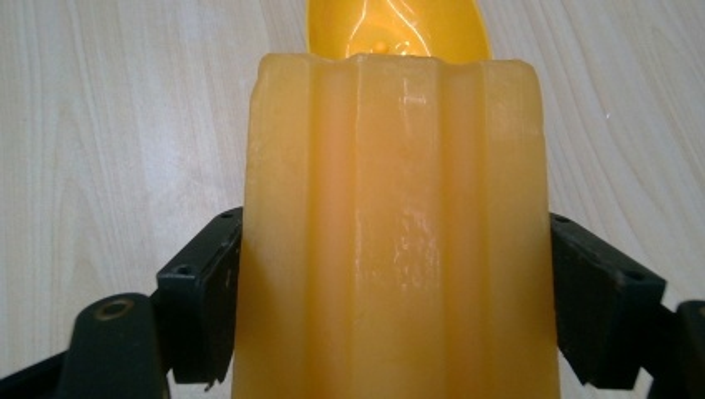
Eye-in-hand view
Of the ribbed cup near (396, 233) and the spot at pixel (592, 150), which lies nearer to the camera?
The ribbed cup near (396, 233).
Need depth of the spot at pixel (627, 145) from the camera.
0.21 meters.
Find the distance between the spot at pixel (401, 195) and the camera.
0.08 meters.
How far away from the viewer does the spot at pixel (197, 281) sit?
0.06 meters.
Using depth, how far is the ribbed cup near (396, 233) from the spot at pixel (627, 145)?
0.21 meters.
